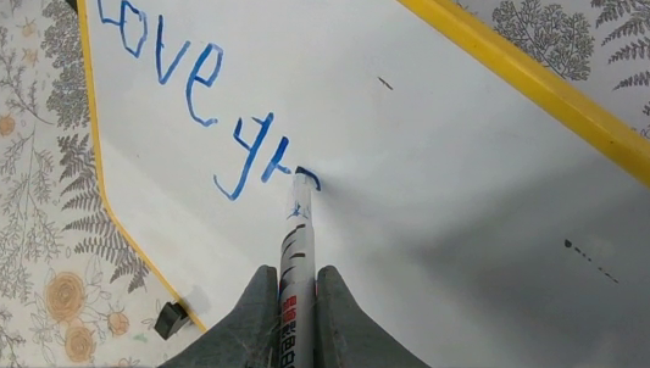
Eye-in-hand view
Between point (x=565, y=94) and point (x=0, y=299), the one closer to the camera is point (x=565, y=94).
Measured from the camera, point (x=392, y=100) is 14.9 centimeters away.
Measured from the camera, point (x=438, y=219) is 15.6 centimeters away.
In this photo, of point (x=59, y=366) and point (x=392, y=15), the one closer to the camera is point (x=392, y=15).
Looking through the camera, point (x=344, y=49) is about 15.4 centimeters away.
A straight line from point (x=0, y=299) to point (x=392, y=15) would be 43.9 centimeters long.
